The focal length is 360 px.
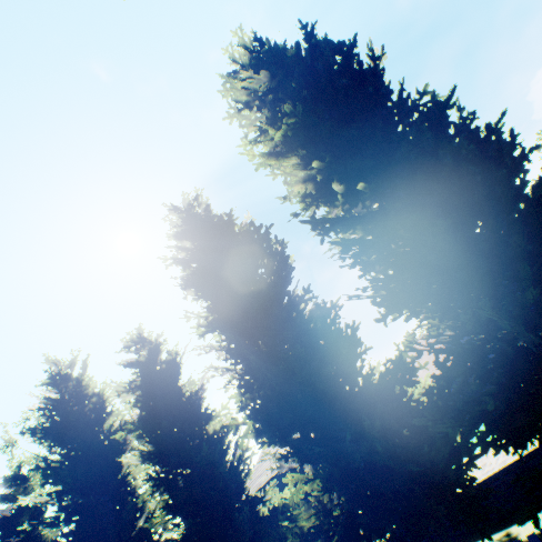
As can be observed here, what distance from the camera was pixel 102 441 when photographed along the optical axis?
14599 mm

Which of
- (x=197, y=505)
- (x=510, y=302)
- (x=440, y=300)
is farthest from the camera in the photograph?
(x=197, y=505)

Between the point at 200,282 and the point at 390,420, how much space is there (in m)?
5.69

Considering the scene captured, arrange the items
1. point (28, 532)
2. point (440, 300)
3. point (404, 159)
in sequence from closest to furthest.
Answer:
point (440, 300)
point (404, 159)
point (28, 532)

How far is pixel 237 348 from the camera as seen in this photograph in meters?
8.26

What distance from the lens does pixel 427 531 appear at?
19.9 ft

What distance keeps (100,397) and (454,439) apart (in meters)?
15.0

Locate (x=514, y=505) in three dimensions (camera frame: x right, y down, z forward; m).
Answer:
(5.69, 5.46, 8.07)

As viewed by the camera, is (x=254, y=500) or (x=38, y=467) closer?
(x=254, y=500)

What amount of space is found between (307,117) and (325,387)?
18.6 feet

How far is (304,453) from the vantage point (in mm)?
8023

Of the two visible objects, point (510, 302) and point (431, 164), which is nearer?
point (510, 302)

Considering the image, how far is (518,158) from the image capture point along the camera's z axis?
229 inches

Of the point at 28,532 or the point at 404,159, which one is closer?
the point at 404,159

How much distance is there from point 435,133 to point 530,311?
2.76m

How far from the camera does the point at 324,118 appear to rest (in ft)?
23.7

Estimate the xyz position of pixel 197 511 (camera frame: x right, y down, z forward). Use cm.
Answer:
(-211, 693, 1026)

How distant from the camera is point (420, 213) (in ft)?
19.9

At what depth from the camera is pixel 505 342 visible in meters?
4.51

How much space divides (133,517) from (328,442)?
975 cm

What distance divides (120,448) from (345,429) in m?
11.9

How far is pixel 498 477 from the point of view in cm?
830

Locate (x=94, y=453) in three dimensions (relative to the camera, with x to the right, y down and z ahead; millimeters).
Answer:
(-6588, 6848, 13468)
